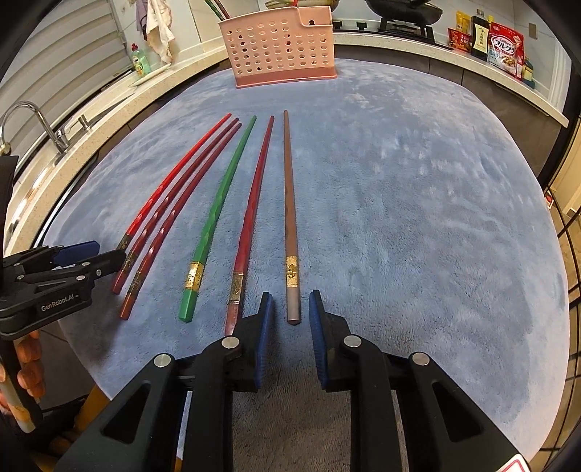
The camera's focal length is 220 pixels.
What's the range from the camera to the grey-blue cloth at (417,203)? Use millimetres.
149 millimetres.

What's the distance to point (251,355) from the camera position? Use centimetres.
7.4 centimetres.

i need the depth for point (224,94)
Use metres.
0.331 metres.

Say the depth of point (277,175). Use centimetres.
18.3 centimetres.

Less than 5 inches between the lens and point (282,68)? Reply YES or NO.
NO.

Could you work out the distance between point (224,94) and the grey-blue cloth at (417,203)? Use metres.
0.373 metres.

